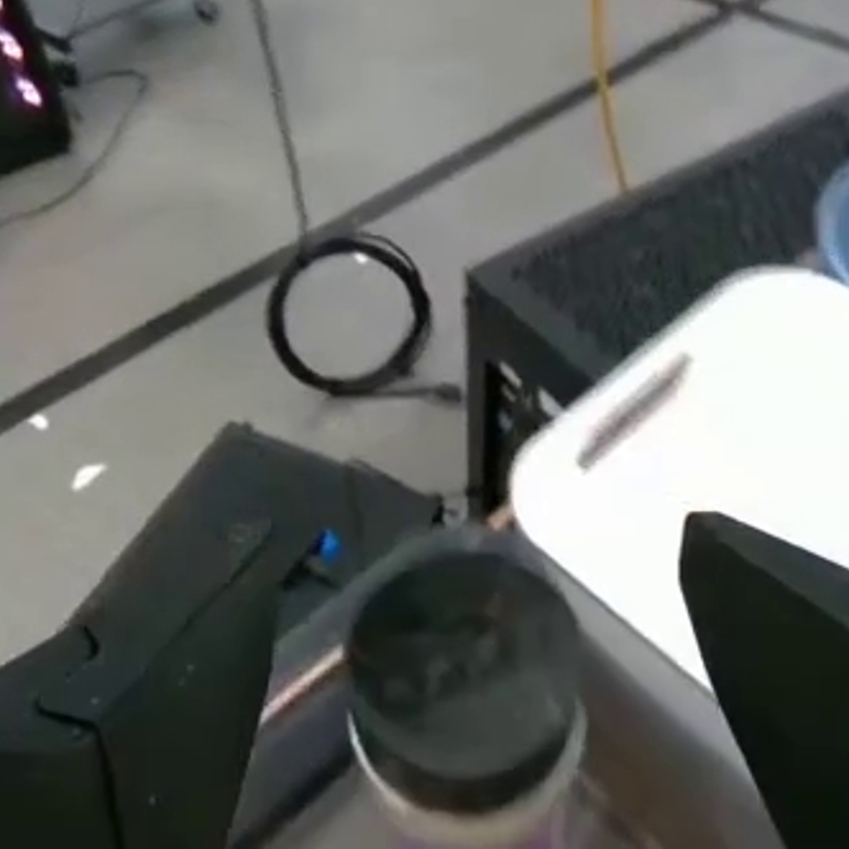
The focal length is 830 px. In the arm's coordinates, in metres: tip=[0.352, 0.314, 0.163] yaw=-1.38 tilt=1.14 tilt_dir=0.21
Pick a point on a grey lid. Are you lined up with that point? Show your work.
Grey lid: at (456, 663)
Going straight down, the gripper lands at: (469, 699)
Gap right in the picture ~ -0.002 m
Gap up in the picture ~ 0.006 m
Picture right, in the arm's axes = (cos(yaw), sin(yaw)) = (cos(-1.38), sin(-1.38)) = (0.190, -0.982)
Picture up, in the arm's axes = (-sin(yaw), cos(yaw)) = (0.982, 0.190)
Move = gap right * picture right + gap up * picture up = -0.002 * (0.190, -0.982) + 0.006 * (0.982, 0.190) = (0.006, 0.003) m
New position = tip + move = (0.352, 0.314) + (0.006, 0.003) = (0.358, 0.317) m
Distance to move = sqrt(0.006**2 + 0.003**2) = 0.007 m
Lined up (within 0.02 m)? 0.007 < 0.02, so yes
